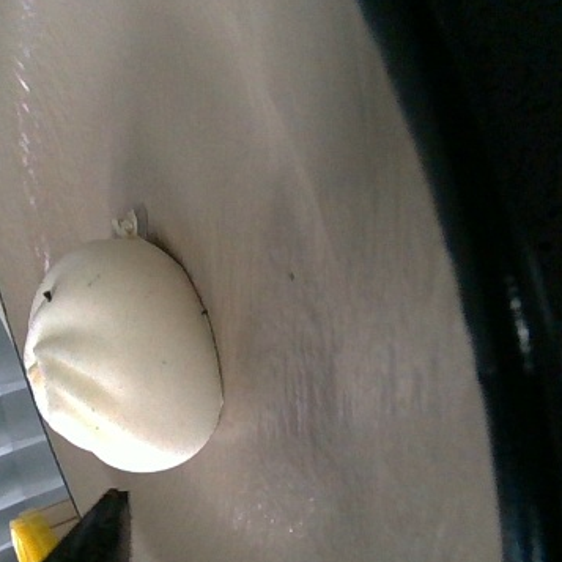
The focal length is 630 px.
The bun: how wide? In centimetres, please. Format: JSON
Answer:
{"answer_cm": 4.4}
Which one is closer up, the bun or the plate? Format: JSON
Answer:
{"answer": "plate"}
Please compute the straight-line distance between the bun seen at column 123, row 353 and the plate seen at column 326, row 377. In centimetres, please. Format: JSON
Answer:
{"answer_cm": 4.5}
